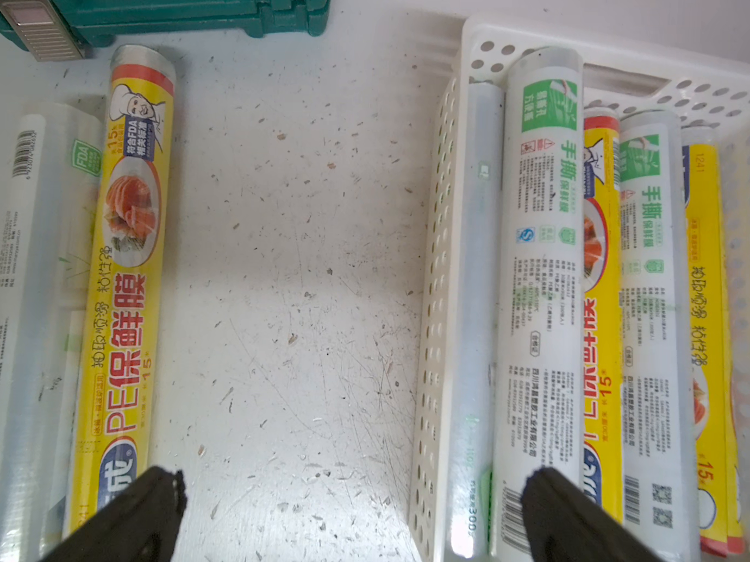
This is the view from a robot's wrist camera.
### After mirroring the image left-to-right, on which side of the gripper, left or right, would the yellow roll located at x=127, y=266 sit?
right

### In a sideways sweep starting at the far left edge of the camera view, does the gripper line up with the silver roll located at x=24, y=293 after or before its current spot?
before

